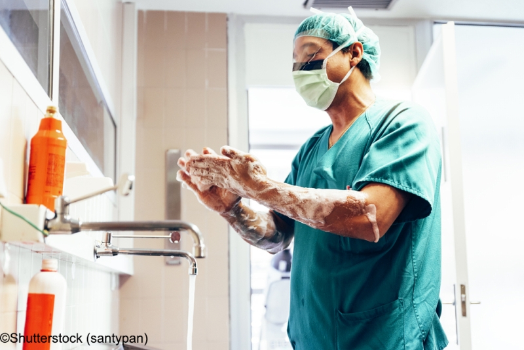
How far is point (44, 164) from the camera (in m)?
0.887
